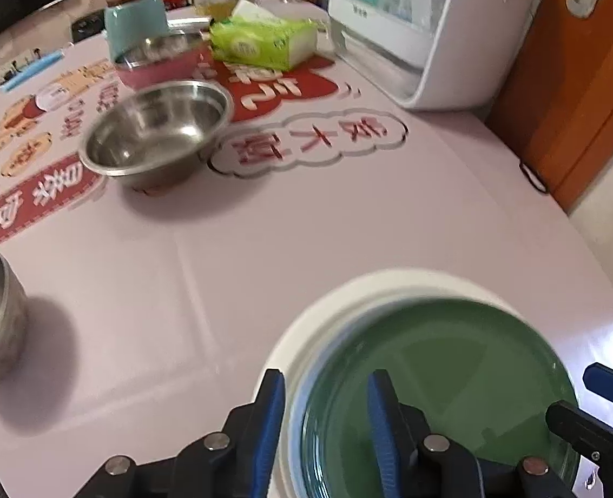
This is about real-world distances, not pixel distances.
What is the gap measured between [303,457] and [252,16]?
51.9cm

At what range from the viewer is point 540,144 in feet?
1.101

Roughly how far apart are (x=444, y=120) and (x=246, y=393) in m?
0.385

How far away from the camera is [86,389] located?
0.179m

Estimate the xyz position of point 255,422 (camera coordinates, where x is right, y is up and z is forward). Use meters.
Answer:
(-0.015, -0.048, 0.083)

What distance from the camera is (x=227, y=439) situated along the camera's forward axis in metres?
0.073

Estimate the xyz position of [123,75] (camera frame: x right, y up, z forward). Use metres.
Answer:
(-0.227, 0.225, 0.330)

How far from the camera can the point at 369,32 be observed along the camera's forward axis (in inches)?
13.56

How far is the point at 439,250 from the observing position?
0.854ft

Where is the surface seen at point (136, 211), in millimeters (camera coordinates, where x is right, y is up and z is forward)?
(-151, 37, 268)

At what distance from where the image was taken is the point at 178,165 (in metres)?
0.256

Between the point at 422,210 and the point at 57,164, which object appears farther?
the point at 57,164

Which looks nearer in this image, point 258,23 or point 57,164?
point 57,164

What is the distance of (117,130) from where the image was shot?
289 mm

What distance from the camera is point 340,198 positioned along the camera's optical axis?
0.934ft

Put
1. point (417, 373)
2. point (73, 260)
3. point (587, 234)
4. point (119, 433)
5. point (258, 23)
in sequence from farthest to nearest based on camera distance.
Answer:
point (258, 23)
point (587, 234)
point (73, 260)
point (119, 433)
point (417, 373)

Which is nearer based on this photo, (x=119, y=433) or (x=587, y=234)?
(x=119, y=433)

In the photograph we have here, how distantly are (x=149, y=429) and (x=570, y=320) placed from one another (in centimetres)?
35.3

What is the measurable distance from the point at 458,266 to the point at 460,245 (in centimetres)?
2.4

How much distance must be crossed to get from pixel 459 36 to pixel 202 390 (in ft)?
1.307

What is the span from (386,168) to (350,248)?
4.20 inches

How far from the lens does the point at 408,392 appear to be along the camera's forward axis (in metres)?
0.131

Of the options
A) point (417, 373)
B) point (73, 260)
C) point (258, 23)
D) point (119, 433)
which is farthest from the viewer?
point (258, 23)
